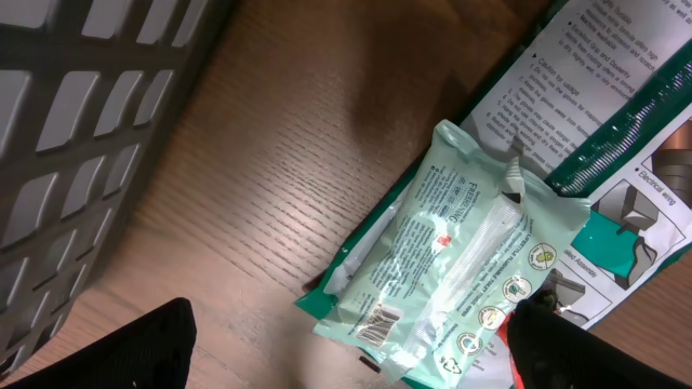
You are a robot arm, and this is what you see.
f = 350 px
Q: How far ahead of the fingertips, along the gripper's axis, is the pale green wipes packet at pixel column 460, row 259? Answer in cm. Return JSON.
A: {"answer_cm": 6}
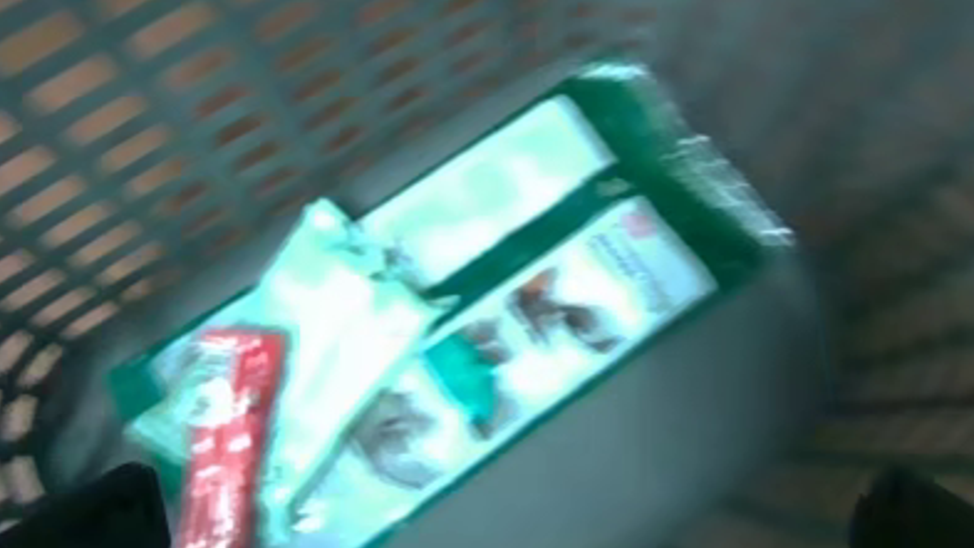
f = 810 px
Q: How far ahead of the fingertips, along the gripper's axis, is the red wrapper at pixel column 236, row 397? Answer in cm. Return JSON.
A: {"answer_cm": 21}
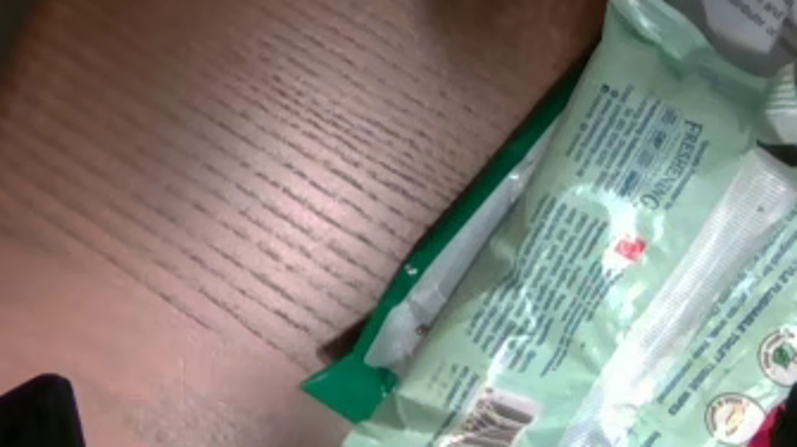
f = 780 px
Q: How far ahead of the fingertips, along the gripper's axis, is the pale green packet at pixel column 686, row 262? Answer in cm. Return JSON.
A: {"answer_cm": 7}
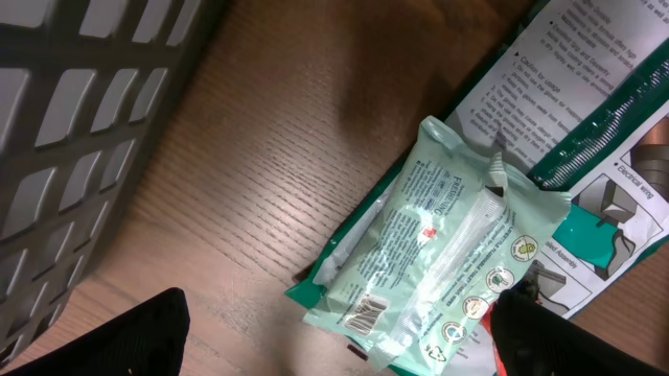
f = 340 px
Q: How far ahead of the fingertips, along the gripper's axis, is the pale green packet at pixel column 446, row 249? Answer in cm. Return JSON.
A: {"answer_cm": 6}
